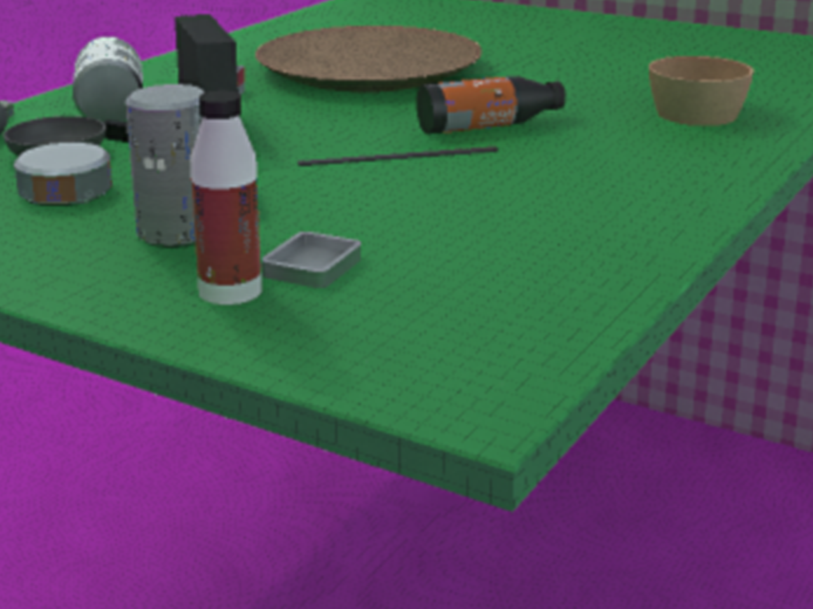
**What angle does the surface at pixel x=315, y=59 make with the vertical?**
88°

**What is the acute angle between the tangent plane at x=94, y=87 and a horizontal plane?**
90°

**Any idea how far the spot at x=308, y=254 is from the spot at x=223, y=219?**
11.9 centimeters

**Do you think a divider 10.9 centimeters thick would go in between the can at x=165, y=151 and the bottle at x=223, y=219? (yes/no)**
no

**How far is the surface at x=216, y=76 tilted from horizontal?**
90°

